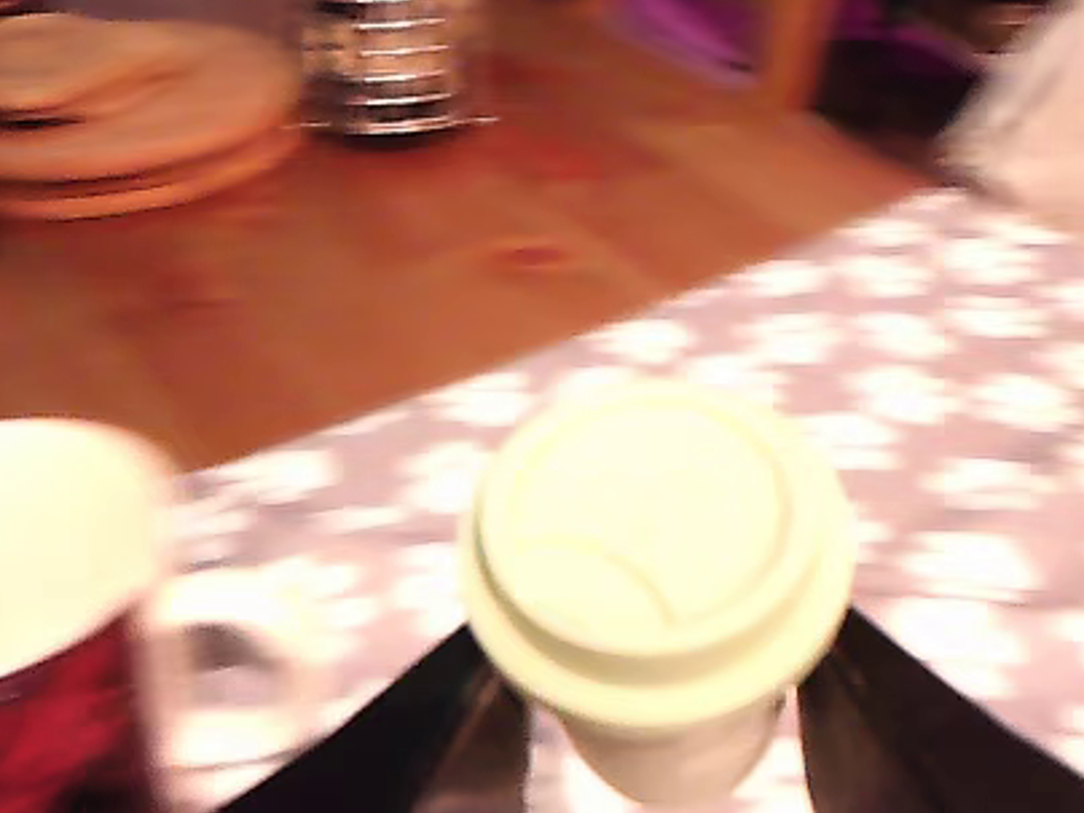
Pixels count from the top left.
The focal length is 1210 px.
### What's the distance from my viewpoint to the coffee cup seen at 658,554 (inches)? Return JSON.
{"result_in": 4.1}

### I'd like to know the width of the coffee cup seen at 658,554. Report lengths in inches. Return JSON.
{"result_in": 1.3}

